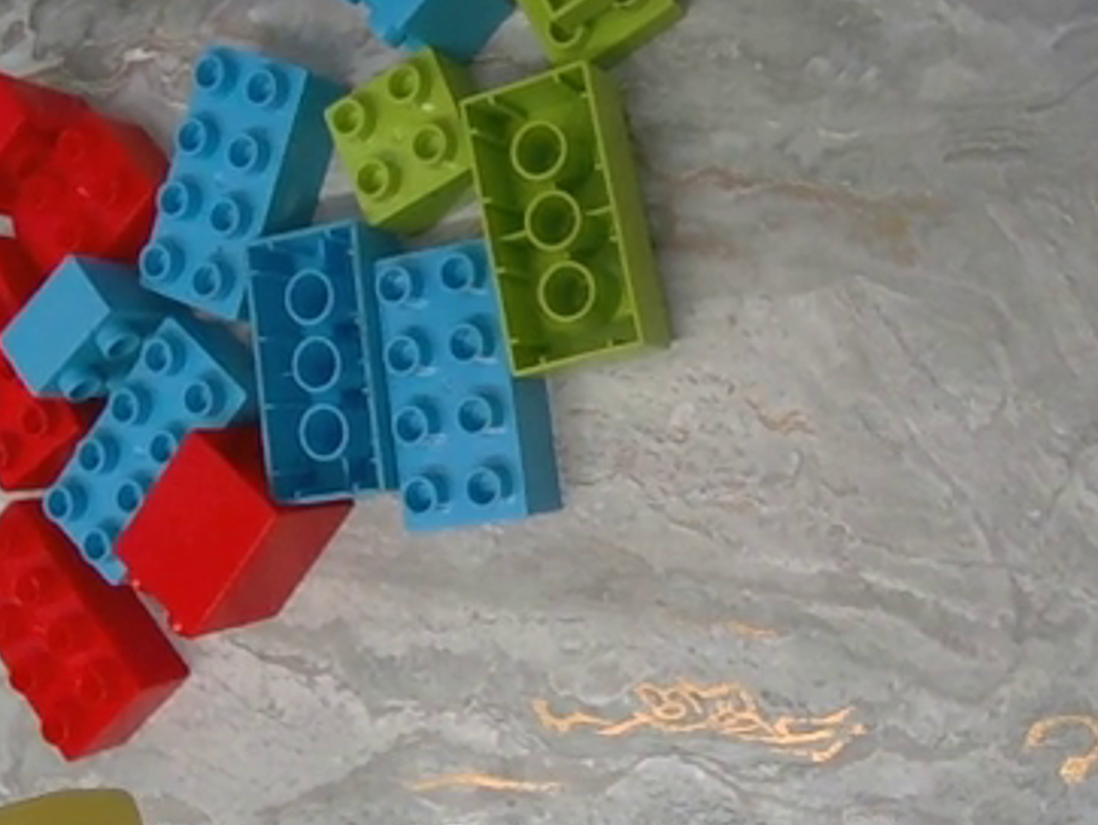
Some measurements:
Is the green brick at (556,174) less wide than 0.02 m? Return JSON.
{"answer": false}
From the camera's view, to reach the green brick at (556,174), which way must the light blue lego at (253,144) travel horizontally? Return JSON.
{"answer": "right"}
